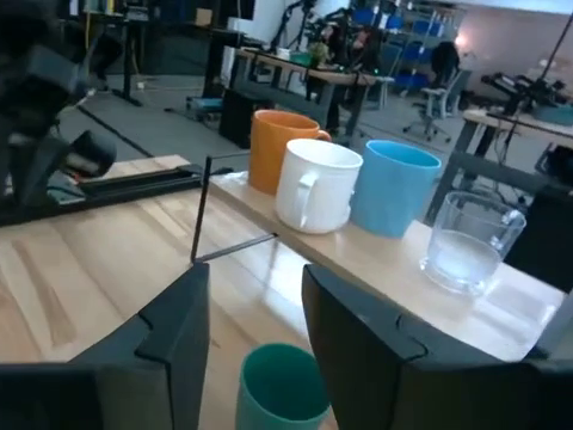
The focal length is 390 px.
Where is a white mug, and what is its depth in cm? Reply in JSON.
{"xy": [322, 165], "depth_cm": 40.8}
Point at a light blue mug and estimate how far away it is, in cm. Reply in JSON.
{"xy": [400, 169], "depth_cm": 42.9}
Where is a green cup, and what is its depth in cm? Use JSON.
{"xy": [283, 401], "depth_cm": 37.0}
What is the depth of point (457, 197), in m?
0.405
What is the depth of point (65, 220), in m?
0.663
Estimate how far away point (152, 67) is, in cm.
486.9
